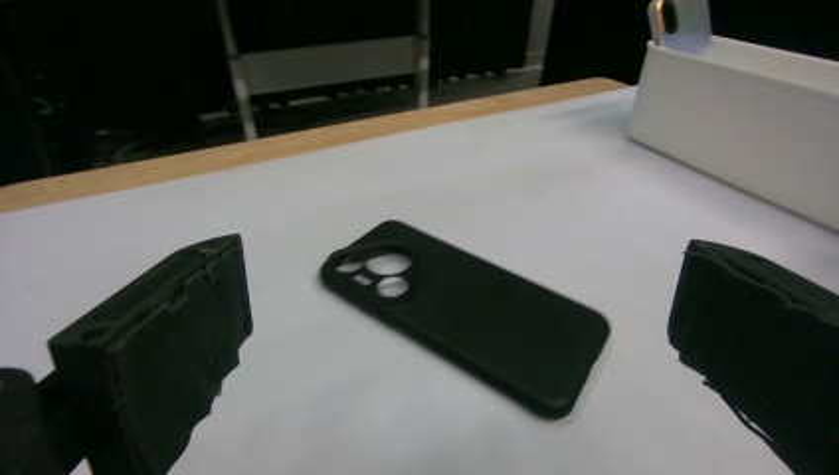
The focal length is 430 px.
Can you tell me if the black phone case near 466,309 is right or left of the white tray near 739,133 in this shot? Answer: Left
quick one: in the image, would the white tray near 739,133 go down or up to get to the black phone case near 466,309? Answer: Down
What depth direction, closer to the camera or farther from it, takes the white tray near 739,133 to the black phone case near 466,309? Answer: Closer
